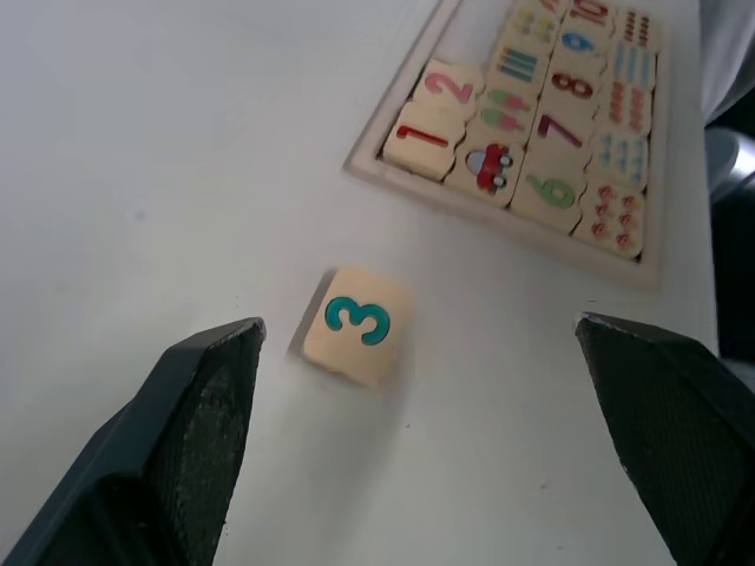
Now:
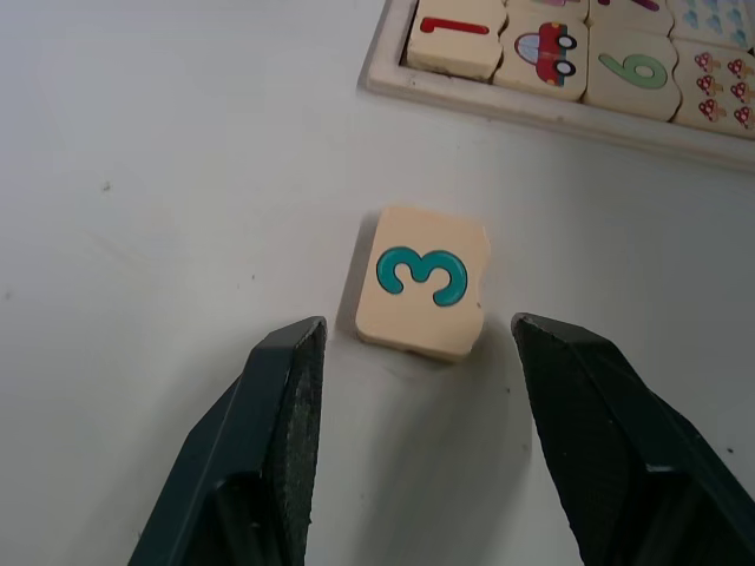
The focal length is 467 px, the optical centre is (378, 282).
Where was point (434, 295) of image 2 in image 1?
[363, 335]
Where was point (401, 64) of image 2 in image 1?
[377, 158]
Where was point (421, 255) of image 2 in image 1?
[360, 305]
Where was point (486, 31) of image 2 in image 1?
[446, 143]
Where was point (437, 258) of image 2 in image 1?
[370, 309]
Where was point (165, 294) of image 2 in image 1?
[171, 302]
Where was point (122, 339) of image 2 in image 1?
[135, 329]
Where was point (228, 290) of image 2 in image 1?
[217, 307]
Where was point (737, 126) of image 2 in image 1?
[616, 248]
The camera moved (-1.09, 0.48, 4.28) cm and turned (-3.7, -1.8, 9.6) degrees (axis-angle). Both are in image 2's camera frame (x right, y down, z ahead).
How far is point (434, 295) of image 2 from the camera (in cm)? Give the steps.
In image 1: (363, 335)
Lens distortion: small
Corrected for the turn = (363, 335) rotated by (3.7, 1.8, -9.6) degrees = (384, 305)
Parallax in x = 384 - 434 = -50 px
Pixels from centre = 384 - 378 = 6 px
Depth = (focal length * move right - pixels from centre * move ahead) / parallax = (467 * (-1.09) - 6 * 4.28) / (-50) = (-509.03 - 25.68) / (-50) = -534.71 / (-50) = 10.7 cm
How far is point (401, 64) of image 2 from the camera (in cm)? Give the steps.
In image 1: (377, 158)
Lens distortion: small
Corrected for the turn = (377, 158) rotated by (3.7, 1.8, -9.6) degrees = (368, 126)
Parallax in y = 126 - 64 = 62 px
Pixels from centre = 126 - 282 = -156 px
Depth = (focal length * move down - pixels from centre * move ahead) / parallax = (467 * 0.48 - (-156) * 4.28) / 62 = (224.16 - (-667.68)) / 62 = 891.84 / 62 = 14.4 cm
